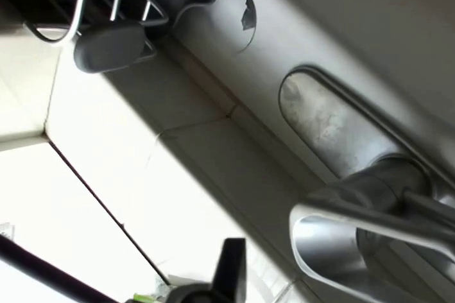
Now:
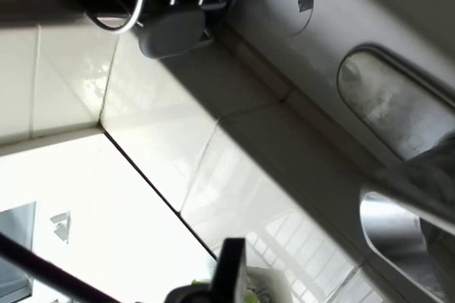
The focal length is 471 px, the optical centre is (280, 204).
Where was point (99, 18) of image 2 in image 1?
[39, 29]
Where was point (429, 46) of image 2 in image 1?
[364, 70]
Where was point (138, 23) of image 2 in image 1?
[79, 36]
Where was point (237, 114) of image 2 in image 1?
[179, 129]
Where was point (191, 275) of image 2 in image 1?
[135, 288]
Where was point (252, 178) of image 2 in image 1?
[192, 194]
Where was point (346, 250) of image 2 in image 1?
[280, 266]
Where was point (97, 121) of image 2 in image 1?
[42, 129]
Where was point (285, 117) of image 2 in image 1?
[229, 133]
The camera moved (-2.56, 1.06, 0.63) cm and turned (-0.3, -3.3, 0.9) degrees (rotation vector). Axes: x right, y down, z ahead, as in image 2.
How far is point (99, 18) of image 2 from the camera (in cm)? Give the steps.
Same point in image 1: (39, 29)
Lens distortion: small
Without the rotation = (39, 29) rotated by (0.3, 3.3, -0.9) degrees = (69, 35)
Shift in x = 69 - 99 = -30 px
Pixels from centre = 69 - 280 = -211 px
Depth = (focal length * move right - pixels from centre * move ahead) / shift = (471 * (-2.56) - (-211) * 0.63) / (-30) = (-1205.76 - (-132.93)) / (-30) = -1072.83 / (-30) = 35.8 cm
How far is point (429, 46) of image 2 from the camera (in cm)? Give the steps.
Same point in image 1: (364, 70)
Lens distortion: small
Without the rotation = (364, 70) rotated by (0.3, 3.3, -0.9) degrees = (390, 64)
Shift in x = 390 - 429 = -39 px
Pixels from centre = 390 - 280 = 110 px
Depth = (focal length * move right - pixels from centre * move ahead) / shift = (471 * (-2.56) - 110 * 0.63) / (-39) = (-1205.76 - 69.3) / (-39) = -1275.06 / (-39) = 32.7 cm
